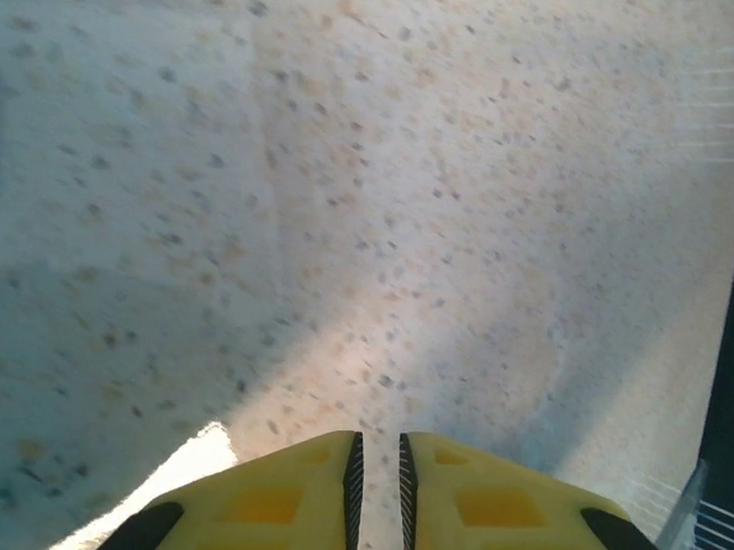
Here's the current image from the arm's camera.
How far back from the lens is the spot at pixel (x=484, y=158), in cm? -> 14.2 centimetres.
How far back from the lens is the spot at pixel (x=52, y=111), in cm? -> 6.9 centimetres.
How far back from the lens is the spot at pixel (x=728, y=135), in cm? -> 34.7 centimetres.
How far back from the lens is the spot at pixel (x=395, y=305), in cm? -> 12.8 centimetres.
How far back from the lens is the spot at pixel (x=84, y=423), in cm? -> 8.0 centimetres.
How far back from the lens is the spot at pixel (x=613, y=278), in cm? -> 23.8 centimetres.
